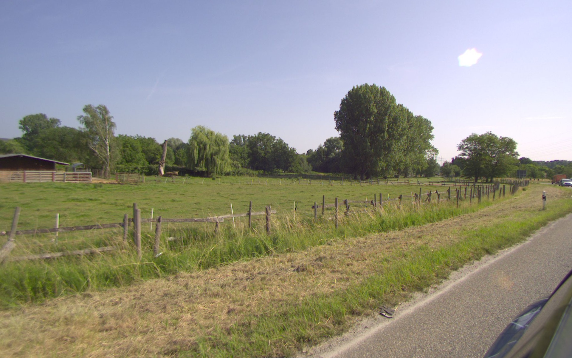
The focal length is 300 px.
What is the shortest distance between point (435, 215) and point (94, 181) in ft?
162

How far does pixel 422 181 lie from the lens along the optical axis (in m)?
75.4

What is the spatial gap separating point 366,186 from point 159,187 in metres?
41.8

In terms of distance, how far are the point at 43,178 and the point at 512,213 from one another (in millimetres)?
57066

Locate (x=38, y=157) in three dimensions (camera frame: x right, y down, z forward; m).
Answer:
(-37.22, -3.02, 43.94)

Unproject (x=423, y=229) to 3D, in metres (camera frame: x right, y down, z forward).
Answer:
(4.80, 1.69, 10.44)

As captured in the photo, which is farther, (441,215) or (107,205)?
(107,205)

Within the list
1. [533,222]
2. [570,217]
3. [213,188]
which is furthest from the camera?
[213,188]

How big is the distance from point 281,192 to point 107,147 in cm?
3961

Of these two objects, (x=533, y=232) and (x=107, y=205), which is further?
(x=107, y=205)

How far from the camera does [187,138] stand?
7499cm

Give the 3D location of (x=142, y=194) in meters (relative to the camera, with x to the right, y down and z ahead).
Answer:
(-16.61, 1.79, 34.05)

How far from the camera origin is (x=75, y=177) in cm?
4411

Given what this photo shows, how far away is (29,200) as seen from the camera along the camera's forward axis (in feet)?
83.3

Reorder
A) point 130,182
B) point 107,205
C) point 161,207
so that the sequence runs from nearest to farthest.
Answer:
1. point 161,207
2. point 107,205
3. point 130,182

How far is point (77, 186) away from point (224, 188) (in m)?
19.9

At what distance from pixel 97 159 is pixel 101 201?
38.3 meters

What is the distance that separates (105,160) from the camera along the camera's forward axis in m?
57.5

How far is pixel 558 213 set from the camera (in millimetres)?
12424

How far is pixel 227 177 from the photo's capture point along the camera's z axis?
257ft

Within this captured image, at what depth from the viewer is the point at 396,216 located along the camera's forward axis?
12306 mm

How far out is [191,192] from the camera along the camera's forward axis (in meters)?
39.1

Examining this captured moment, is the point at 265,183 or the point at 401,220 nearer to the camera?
the point at 401,220
